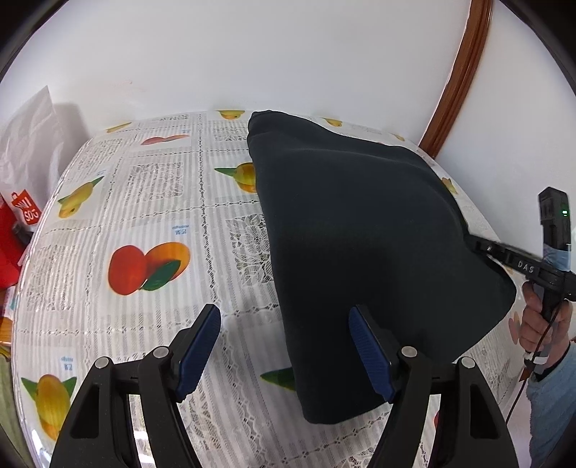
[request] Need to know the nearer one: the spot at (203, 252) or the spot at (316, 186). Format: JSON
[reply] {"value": "spot at (316, 186)"}
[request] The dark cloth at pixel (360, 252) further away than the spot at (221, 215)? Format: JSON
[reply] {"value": false}
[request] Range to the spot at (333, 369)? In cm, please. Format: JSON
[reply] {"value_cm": 10.3}
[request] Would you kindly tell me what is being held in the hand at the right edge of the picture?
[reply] It is a dark gripper-like device with a cable attached.
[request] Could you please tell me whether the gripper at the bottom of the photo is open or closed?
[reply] The gripper is open, with a wide gap between its two fingers.
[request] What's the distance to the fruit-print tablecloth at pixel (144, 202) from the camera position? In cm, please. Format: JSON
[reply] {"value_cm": 21.0}
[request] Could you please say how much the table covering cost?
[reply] I can't tell its price from the photo.
